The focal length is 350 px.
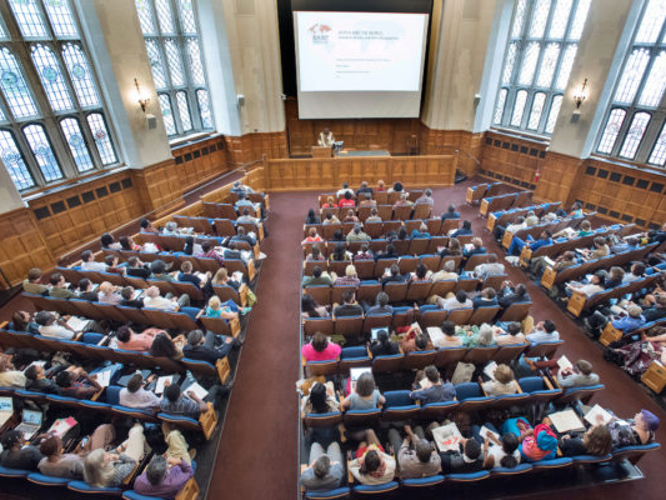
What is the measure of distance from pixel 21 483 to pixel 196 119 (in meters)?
12.2

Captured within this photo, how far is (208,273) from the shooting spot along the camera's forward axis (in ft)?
23.4

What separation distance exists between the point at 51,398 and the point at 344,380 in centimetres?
391

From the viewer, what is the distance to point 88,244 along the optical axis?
10.0 meters

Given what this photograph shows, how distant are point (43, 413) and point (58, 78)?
8.57 meters

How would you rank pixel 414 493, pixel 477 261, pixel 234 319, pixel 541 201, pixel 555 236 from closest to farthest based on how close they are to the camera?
pixel 414 493 → pixel 234 319 → pixel 477 261 → pixel 555 236 → pixel 541 201

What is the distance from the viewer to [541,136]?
42.9 feet

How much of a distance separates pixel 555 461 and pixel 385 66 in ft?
45.4

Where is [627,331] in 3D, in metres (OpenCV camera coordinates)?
(5.20, 1.44, 5.92)

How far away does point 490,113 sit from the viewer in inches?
566

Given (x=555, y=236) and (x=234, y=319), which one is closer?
(x=234, y=319)

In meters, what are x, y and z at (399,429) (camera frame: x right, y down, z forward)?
(0.93, 2.49, 4.81)

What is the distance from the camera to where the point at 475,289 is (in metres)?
7.01

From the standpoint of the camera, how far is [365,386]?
4228 mm

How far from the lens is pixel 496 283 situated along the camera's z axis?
6904mm

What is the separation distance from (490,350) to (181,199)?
1066cm

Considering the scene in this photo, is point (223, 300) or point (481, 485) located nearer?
point (481, 485)

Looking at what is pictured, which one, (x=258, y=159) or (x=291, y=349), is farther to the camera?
(x=258, y=159)

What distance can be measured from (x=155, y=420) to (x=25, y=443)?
1.57 metres

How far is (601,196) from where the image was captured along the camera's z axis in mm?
11296

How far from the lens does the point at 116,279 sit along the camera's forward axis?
7072 mm

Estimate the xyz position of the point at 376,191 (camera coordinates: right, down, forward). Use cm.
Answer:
(141, -185, 1106)

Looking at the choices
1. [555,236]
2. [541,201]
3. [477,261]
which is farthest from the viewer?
[541,201]
